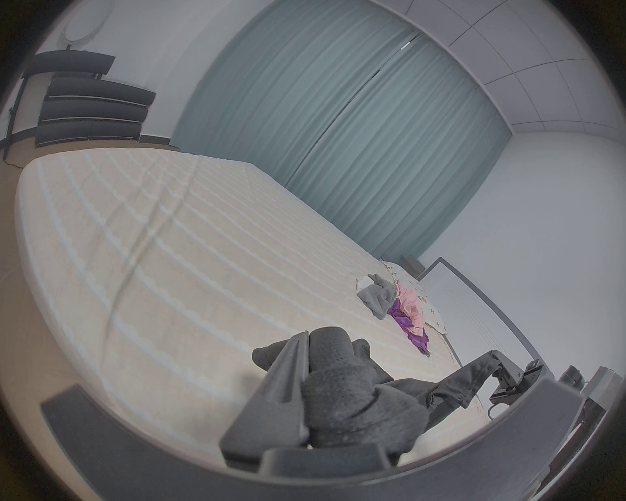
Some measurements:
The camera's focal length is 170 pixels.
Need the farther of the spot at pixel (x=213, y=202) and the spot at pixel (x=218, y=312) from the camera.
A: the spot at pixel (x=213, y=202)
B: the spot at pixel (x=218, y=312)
A
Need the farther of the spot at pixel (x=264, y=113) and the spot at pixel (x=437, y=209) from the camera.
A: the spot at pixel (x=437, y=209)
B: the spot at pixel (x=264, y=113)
A
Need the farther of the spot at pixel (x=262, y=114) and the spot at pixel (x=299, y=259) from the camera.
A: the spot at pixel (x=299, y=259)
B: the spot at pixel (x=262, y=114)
B
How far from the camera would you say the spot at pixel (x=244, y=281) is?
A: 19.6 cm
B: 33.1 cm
B
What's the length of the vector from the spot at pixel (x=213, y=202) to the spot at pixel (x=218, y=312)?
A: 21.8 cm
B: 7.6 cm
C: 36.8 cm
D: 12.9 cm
C
